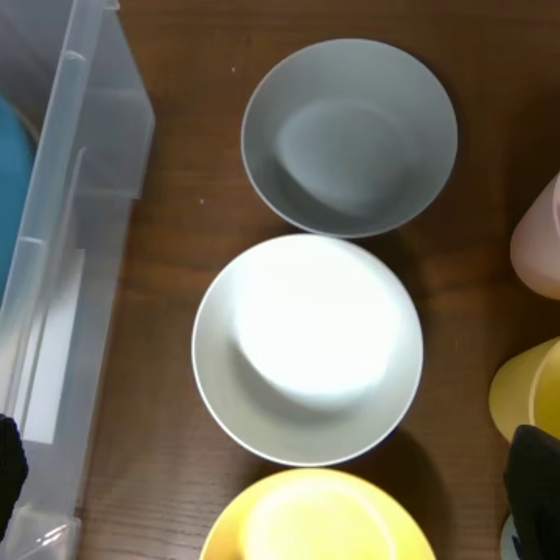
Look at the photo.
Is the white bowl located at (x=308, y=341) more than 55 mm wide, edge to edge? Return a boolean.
true
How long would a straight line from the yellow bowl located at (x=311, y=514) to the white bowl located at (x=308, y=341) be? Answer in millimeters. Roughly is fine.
My estimate is 98 mm.
